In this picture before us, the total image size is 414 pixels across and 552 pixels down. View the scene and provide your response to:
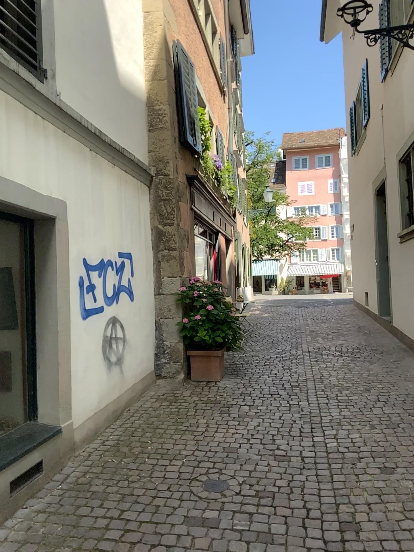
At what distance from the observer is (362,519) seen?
2.69m

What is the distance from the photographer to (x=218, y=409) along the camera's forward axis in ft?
15.6

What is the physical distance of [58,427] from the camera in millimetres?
3484

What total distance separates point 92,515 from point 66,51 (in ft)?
11.6

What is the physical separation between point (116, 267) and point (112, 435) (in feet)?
5.33

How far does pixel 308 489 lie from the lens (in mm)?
3080

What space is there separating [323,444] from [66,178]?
3020mm

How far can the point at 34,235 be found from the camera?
3570 mm

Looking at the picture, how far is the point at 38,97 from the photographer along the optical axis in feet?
10.9

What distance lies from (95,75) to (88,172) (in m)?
1.08

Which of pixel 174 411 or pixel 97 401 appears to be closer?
pixel 97 401

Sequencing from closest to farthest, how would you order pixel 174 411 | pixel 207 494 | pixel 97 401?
pixel 207 494
pixel 97 401
pixel 174 411

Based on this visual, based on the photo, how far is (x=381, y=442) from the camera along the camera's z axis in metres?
3.75

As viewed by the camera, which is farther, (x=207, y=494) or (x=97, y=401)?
(x=97, y=401)

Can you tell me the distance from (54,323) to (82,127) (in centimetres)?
175

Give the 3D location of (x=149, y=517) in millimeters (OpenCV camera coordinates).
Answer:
(-357, 1468, 2773)

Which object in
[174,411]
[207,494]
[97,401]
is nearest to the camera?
[207,494]

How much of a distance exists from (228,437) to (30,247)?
230 cm

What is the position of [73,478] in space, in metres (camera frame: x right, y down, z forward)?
(-0.96, 1.46, 3.28)

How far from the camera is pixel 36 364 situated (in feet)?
11.7

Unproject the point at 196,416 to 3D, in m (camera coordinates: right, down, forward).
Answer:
(-0.12, 1.41, 4.56)

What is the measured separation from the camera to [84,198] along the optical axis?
403 cm
